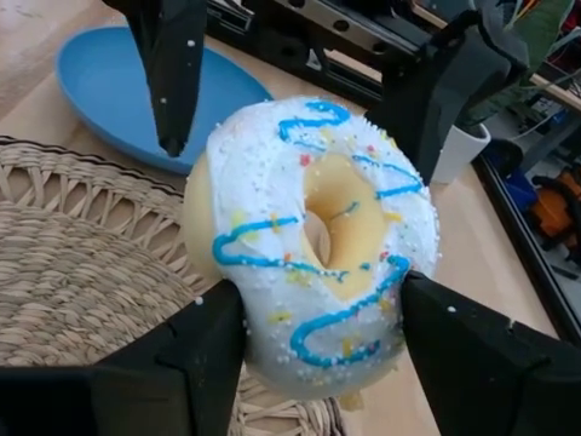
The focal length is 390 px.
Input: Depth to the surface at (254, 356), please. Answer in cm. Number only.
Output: 9.3
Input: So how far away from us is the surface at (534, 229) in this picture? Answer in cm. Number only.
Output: 248.8
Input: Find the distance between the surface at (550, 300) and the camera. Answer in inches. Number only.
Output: 16.5
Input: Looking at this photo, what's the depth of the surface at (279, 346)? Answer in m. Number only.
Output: 0.090
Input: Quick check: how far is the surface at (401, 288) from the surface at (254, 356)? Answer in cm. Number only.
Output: 4.1
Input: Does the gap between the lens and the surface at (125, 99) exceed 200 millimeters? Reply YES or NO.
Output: YES
